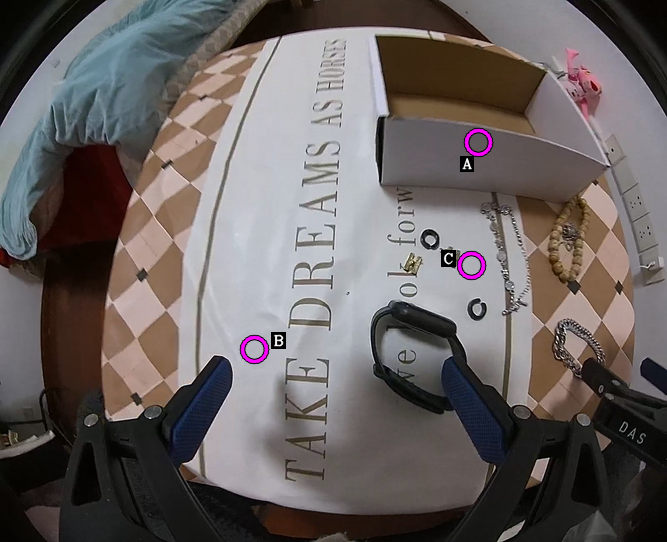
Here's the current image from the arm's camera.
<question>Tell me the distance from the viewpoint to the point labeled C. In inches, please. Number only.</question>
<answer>6.2</answer>
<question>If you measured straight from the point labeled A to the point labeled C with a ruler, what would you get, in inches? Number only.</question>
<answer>3.2</answer>
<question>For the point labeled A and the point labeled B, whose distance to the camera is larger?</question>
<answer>point labeled B</answer>
